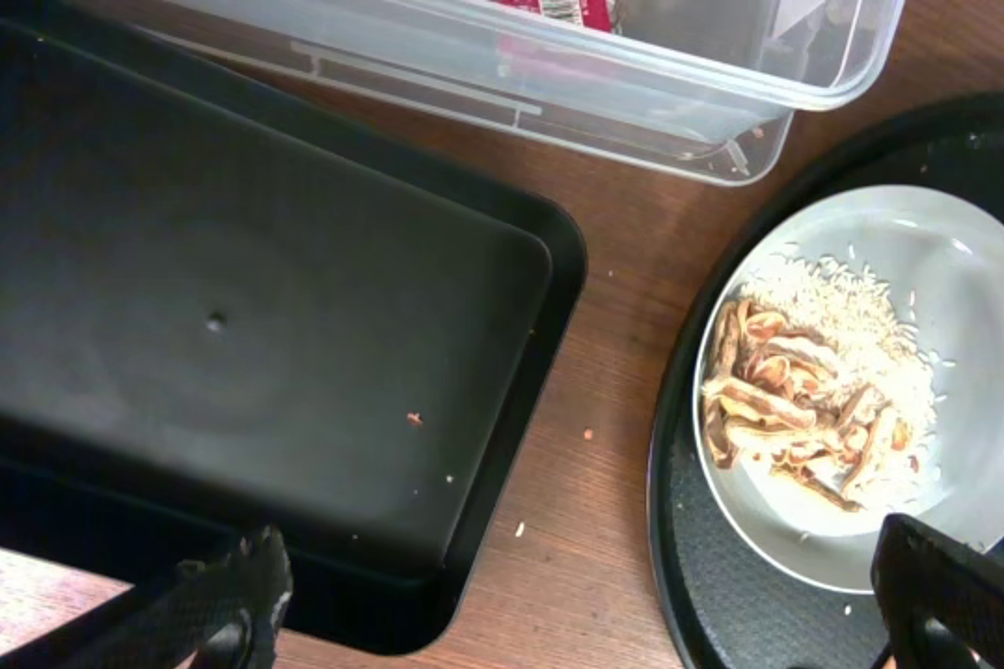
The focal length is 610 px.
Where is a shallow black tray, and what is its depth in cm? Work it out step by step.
Pixel: (272, 282)
Edges: (120, 576), (304, 106)
Apparent span = √((304 − 120)² + (576 − 106)²) = 505 px
Physical span ≈ 19.3 cm
Depth = focal length × physical span / apparent span = 610 × 19.3 / 505 = 23.3 cm
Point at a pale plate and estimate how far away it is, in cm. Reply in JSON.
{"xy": [934, 245], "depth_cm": 28.8}
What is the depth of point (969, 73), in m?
0.294
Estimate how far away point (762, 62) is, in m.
0.267
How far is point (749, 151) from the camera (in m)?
0.280
